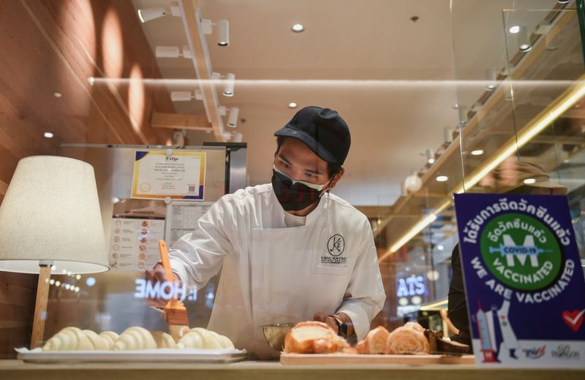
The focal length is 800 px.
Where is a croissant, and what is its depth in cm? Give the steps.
Location: (76, 340)
Edges: (47, 340), (107, 340)
Size in pixels = 107 - 47 = 60 px
True size ≈ 12.7 cm
Distance = focal length × true size / size in pixels = 800 × 12.7 / 60 = 169.3 cm
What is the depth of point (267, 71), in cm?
310.3
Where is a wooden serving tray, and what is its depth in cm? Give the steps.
Location: (374, 359)
Edges: (280, 359), (474, 360)
Size in pixels = √((474 - 280)² + (360 - 359)²) = 194 px
True size ≈ 39.2 cm
Distance = focal length × true size / size in pixels = 800 × 39.2 / 194 = 161.6 cm
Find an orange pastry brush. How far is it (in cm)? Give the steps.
Location: (173, 304)
Edges: (161, 240), (180, 337)
Size in pixels = √((180 - 161)² + (337 - 240)²) = 99 px
True size ≈ 23.0 cm
Distance = focal length × true size / size in pixels = 800 × 23.0 / 99 = 185.9 cm
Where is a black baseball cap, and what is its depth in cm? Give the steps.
Location: (320, 133)
Edges: (292, 118), (349, 147)
Size in pixels = √((349 - 292)² + (147 - 118)²) = 64 px
True size ≈ 18.5 cm
Distance = focal length × true size / size in pixels = 800 × 18.5 / 64 = 231.2 cm
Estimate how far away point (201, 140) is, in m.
3.093
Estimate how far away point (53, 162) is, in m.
2.446
